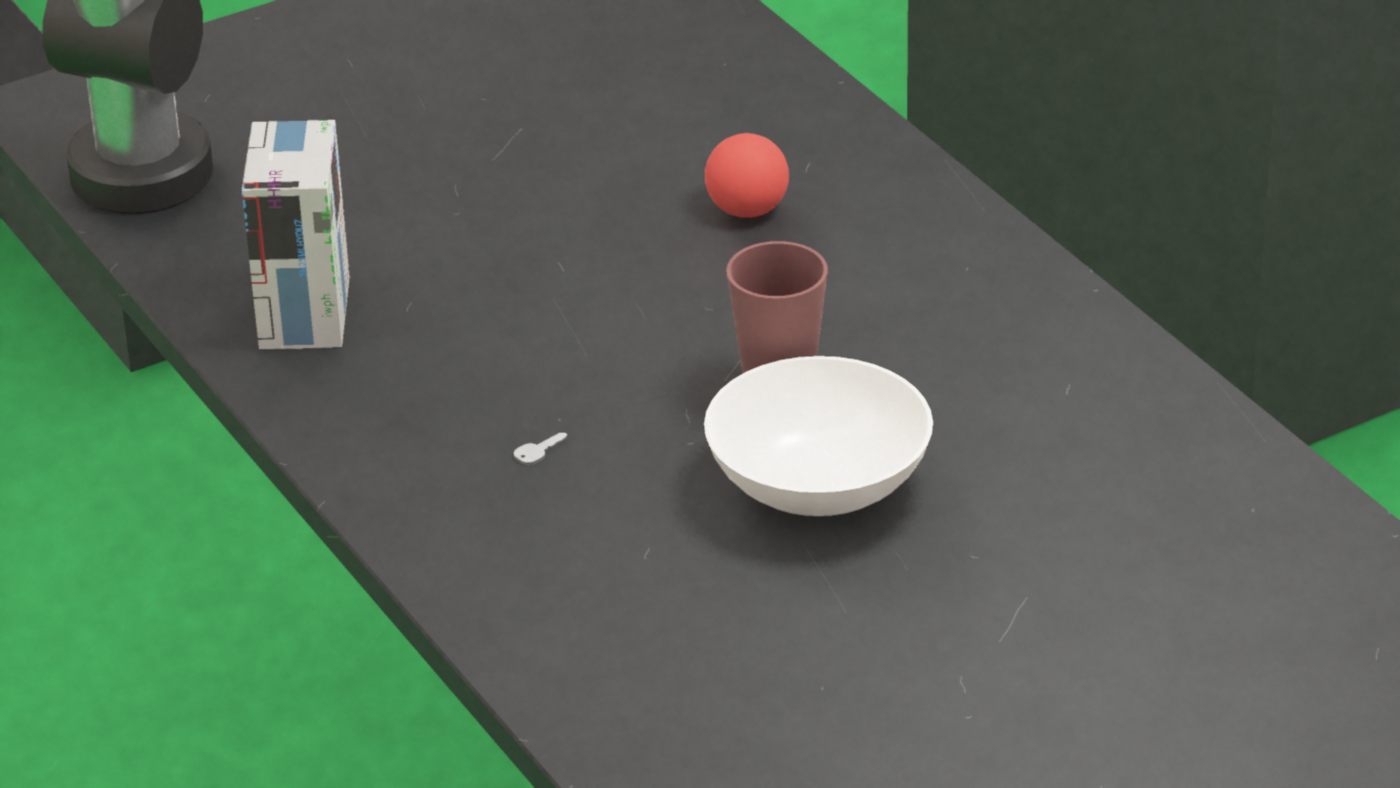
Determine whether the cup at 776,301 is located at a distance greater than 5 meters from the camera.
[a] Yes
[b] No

b

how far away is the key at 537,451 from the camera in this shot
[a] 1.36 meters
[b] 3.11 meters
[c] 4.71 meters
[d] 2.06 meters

b

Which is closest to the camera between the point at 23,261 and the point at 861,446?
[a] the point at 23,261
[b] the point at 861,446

b

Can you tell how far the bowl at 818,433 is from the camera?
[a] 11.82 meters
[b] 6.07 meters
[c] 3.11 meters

c

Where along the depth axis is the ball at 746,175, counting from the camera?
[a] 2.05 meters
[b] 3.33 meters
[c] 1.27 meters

b

